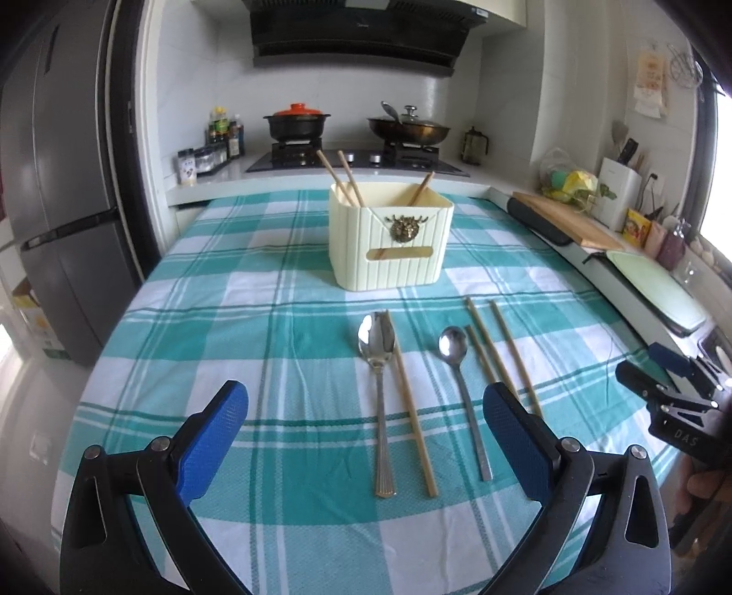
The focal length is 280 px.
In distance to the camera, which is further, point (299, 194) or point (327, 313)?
point (299, 194)

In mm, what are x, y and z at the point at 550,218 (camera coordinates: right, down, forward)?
(468, -212, 574)

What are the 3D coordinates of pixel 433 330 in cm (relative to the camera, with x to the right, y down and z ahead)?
(8.9, 3.4, 35.1)

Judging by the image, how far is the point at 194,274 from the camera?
41.5 cm

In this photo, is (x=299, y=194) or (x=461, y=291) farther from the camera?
(x=299, y=194)

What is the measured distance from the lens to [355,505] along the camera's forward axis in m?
0.181

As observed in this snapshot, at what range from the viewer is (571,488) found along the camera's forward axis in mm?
46

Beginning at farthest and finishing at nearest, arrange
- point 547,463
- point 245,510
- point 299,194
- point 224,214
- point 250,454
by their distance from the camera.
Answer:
point 299,194 → point 224,214 → point 250,454 → point 245,510 → point 547,463

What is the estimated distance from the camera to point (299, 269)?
440 millimetres

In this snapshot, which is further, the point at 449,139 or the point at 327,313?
the point at 449,139

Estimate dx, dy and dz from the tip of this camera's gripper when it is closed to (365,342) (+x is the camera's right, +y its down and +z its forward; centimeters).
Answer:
(0.2, 0.8, 18.0)

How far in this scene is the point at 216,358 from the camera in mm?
288

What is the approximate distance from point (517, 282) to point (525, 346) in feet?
0.551

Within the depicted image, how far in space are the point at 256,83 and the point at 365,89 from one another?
50.8cm

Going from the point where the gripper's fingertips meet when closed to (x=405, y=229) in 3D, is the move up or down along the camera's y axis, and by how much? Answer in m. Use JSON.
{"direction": "up", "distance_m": 0.130}

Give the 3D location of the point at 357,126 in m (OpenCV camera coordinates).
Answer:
(-0.027, -0.833, 1.146)

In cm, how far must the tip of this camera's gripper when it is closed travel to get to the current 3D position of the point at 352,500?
13.3

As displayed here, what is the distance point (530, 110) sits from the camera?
0.766m

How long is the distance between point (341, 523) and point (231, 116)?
145.1 cm

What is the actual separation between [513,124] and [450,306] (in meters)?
1.036

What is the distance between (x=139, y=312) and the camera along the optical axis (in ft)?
1.089

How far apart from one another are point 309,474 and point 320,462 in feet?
0.047

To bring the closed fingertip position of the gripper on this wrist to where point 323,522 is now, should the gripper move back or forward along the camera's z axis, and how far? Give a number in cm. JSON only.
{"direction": "forward", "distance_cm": 3.6}

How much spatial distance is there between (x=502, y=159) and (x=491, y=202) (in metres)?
0.402

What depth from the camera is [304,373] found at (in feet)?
0.938

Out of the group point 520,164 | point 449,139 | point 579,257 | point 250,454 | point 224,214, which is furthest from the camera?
point 449,139

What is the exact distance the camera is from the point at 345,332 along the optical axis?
1.109ft
